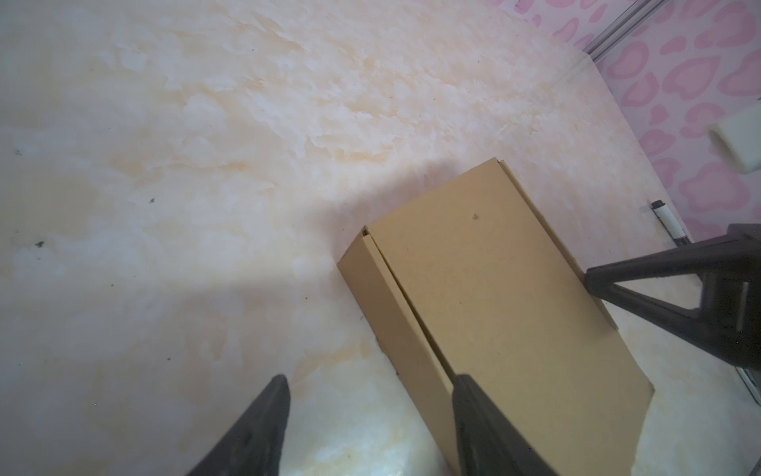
The approach-axis offset between the TCP and the box seen at (x=474, y=300) is 0.066 metres.
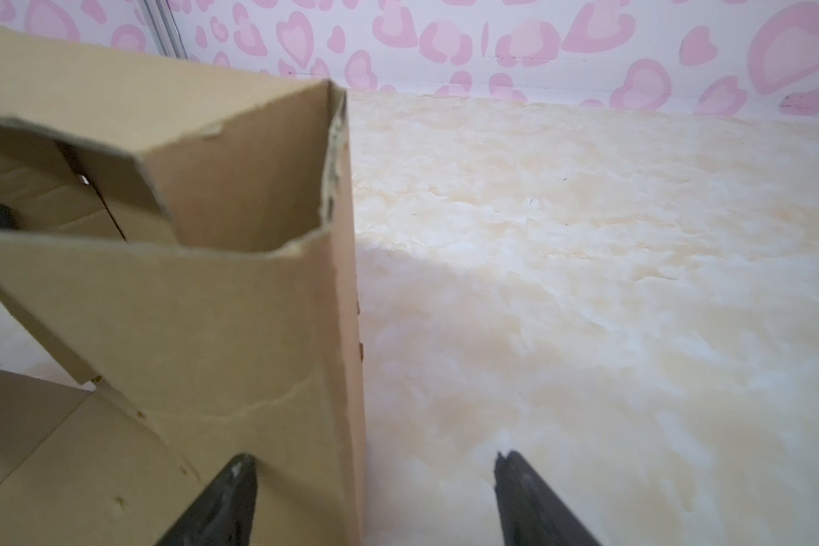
The approach-axis offset between the TCP and the cardboard seen at (x=171, y=173) is 0.008 metres.
